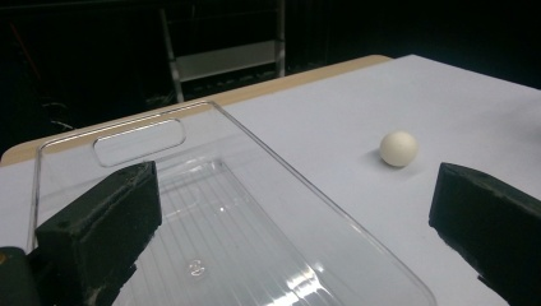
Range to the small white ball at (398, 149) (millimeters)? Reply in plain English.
Looking through the camera, the small white ball at (398, 149) is about 296 mm away.

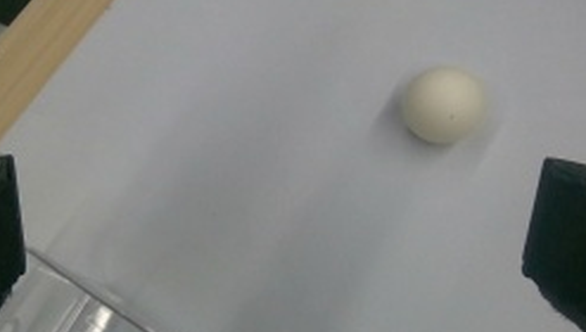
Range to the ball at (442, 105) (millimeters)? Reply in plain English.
Looking through the camera, the ball at (442, 105) is about 257 mm away.

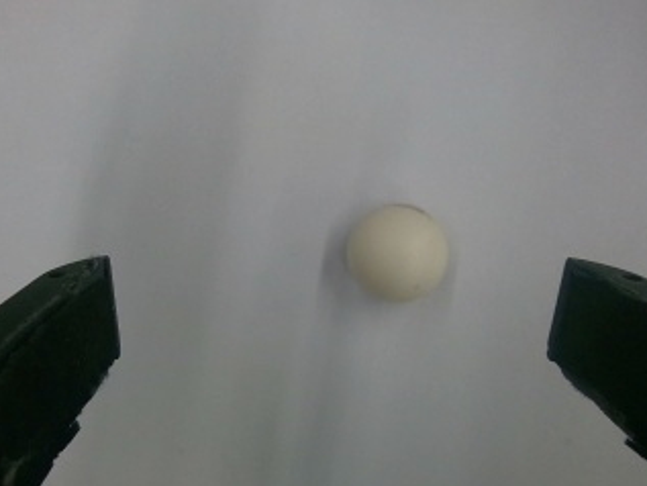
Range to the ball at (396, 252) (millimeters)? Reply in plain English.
Looking through the camera, the ball at (396, 252) is about 163 mm away.

